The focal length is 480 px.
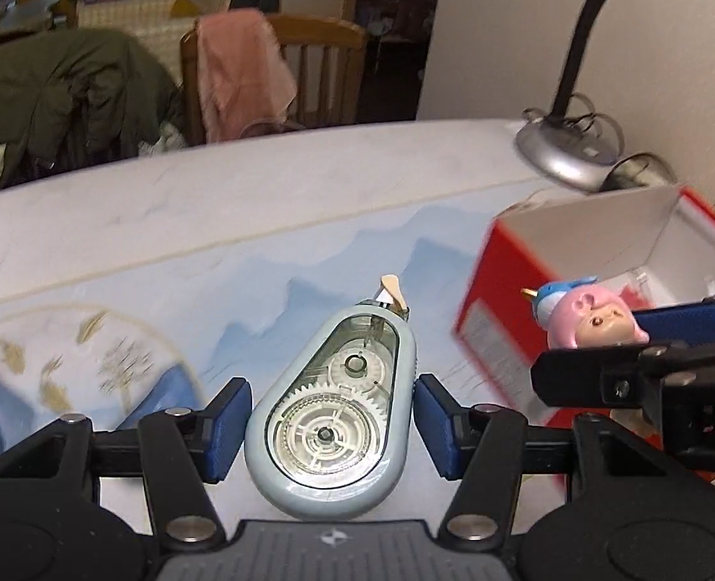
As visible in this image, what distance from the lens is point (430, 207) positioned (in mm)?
492

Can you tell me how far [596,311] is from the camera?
14.8 cm

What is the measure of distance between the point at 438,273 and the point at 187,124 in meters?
0.846

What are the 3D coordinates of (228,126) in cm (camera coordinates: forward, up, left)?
(102.7, 37.5, 29.3)

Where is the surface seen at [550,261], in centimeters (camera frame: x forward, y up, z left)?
(36.3, 2.2, -15.5)

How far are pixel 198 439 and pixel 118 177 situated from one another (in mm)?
458

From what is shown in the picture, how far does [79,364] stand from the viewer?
0.296 m

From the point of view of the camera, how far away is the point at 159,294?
0.357 metres

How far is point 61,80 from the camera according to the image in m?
0.879

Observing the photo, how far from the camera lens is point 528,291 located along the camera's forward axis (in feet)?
0.846

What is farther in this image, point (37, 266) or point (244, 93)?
point (244, 93)

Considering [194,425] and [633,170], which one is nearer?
[194,425]

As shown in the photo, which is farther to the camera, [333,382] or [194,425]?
[333,382]

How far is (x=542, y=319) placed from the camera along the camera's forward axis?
0.165 m

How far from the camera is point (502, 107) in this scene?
38.66 inches

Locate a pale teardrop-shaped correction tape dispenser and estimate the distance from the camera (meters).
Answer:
(331, 423), 0.136 meters

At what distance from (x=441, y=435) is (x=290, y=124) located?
1.099 metres

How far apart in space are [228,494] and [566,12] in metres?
0.946
